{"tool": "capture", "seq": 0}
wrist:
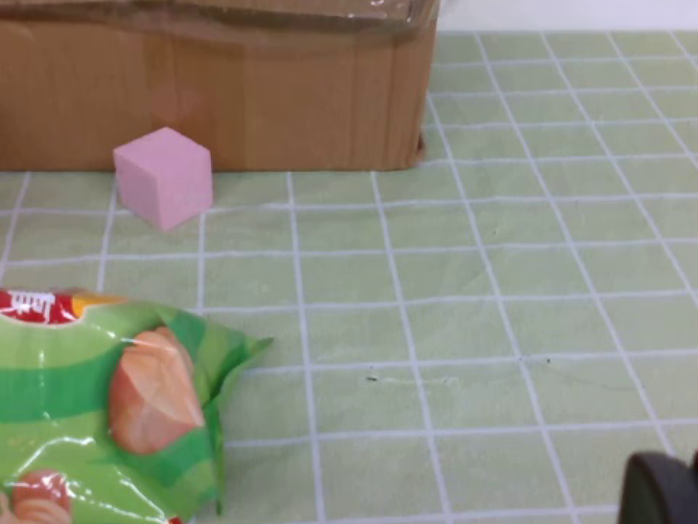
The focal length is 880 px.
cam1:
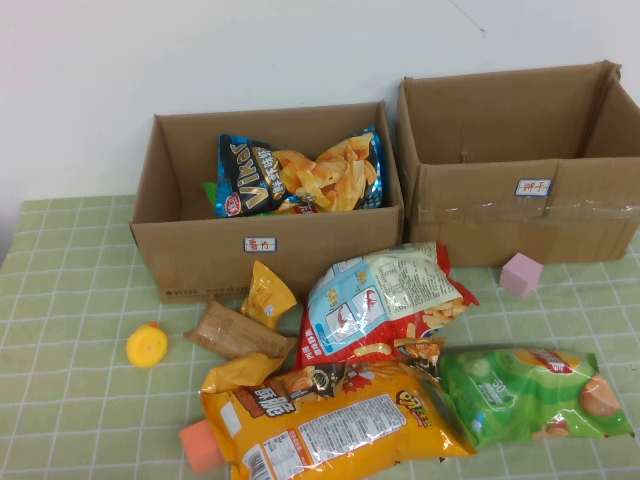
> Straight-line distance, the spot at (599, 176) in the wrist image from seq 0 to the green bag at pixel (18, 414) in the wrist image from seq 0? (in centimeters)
36.1
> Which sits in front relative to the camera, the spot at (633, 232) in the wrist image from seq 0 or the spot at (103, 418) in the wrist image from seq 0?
spot at (103, 418) in the wrist image from seq 0
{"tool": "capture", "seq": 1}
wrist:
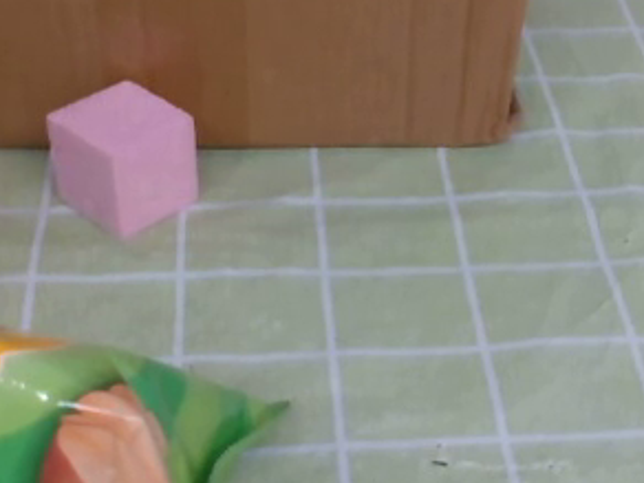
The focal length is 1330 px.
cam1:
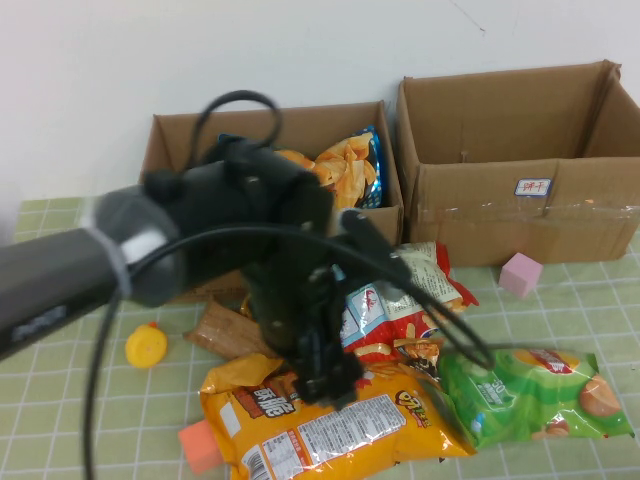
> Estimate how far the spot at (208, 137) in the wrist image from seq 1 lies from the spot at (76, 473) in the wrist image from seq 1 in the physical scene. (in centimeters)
23.4
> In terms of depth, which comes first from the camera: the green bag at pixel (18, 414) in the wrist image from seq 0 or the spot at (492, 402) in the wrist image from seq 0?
green bag at pixel (18, 414) in the wrist image from seq 0
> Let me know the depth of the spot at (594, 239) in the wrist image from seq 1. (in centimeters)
47.3
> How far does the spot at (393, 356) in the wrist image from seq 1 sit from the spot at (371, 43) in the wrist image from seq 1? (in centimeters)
12.3
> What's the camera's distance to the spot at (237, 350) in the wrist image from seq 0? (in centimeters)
38.0
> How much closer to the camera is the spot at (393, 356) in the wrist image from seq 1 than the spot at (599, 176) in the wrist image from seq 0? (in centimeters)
9.9
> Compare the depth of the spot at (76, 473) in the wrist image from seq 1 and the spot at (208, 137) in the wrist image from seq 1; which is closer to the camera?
spot at (76, 473) in the wrist image from seq 1
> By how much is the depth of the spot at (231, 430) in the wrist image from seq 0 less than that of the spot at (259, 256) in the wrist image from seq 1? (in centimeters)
9.5
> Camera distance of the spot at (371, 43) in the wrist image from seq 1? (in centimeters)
48.5
